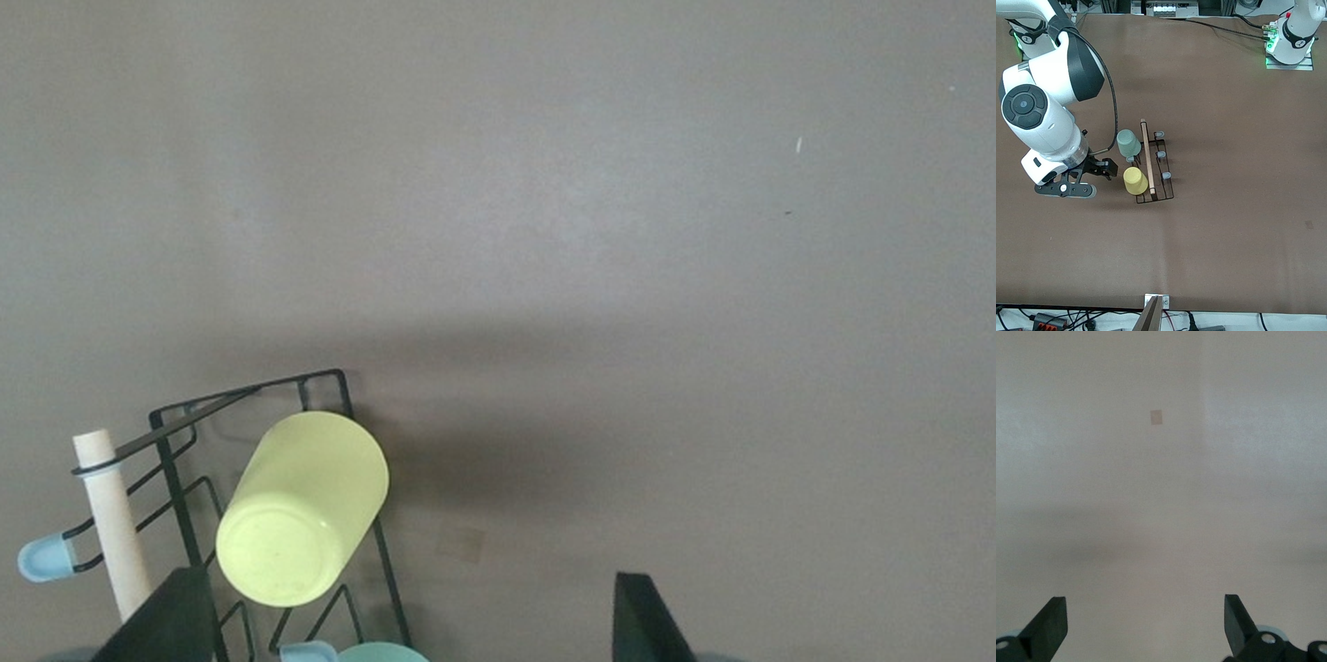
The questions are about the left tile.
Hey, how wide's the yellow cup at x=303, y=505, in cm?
6 centimetres.
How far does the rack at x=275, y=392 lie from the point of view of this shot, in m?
0.45 metres.
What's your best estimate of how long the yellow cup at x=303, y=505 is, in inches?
4 inches.
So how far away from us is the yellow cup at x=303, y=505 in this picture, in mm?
301 millimetres.
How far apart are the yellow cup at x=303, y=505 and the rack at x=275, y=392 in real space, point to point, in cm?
16 centimetres.
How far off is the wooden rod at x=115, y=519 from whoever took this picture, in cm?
28 centimetres.
